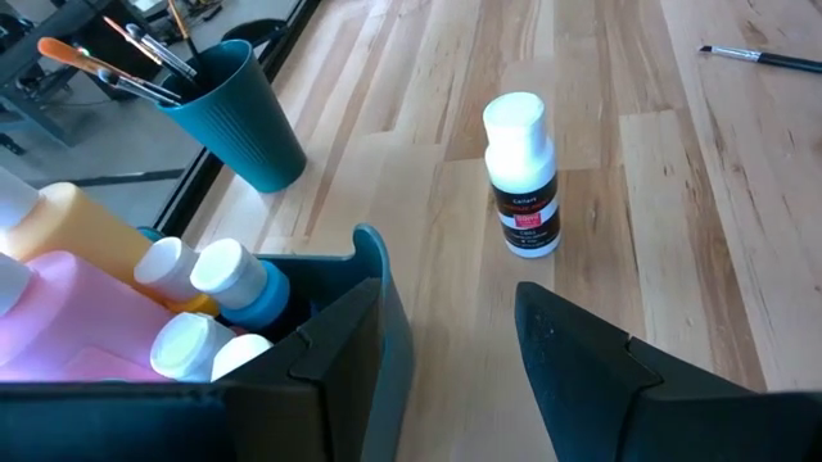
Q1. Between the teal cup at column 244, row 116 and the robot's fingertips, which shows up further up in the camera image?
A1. The teal cup at column 244, row 116.

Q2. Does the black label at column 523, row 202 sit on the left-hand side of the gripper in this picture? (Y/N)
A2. N.

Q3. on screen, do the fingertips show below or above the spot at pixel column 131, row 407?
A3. Above.

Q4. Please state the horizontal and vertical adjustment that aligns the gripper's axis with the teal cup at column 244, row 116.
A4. 13.5 centimetres to the left; 3.3 centimetres up.

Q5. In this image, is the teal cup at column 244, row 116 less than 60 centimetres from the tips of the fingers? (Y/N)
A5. Y.

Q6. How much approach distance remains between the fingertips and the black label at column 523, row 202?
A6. 10.6 centimetres.

